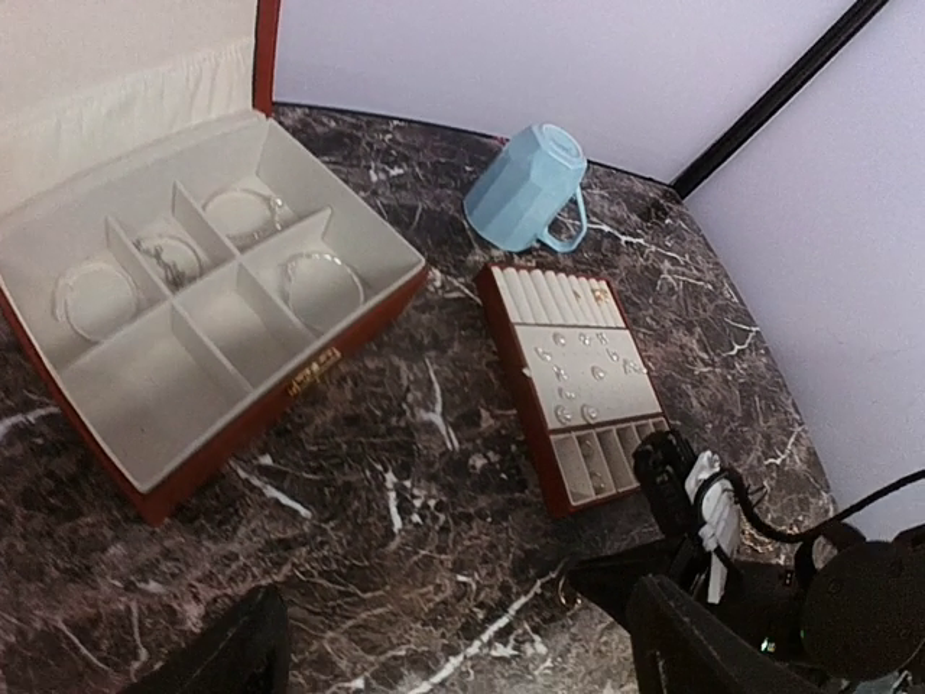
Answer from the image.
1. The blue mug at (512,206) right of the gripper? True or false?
true
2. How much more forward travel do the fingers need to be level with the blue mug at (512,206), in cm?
About 38.3 centimetres, forward only.
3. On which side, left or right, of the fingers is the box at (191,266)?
Hmm, left.
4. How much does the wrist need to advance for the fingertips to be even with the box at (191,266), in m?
Approximately 0.235 metres.
